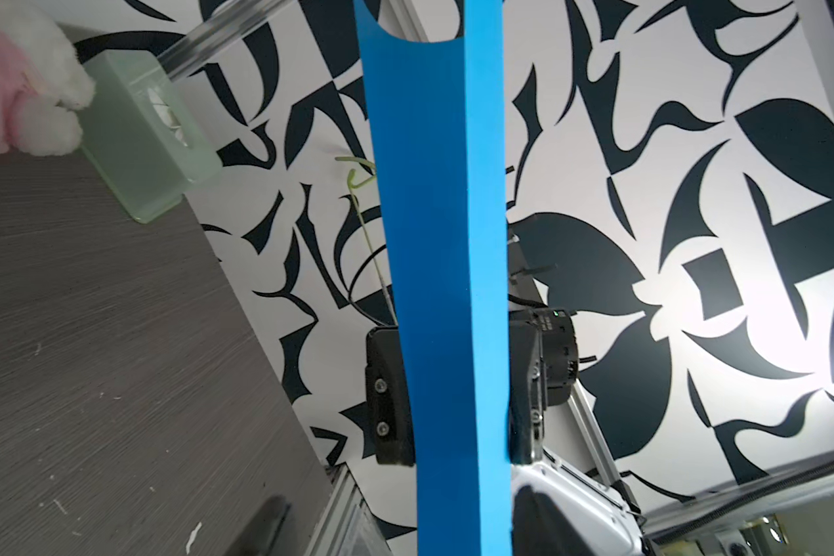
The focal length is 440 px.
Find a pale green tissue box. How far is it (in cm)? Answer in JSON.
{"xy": [145, 144], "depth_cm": 57.5}
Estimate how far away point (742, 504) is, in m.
0.705
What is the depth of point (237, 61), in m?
0.754
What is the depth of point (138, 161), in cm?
58.2
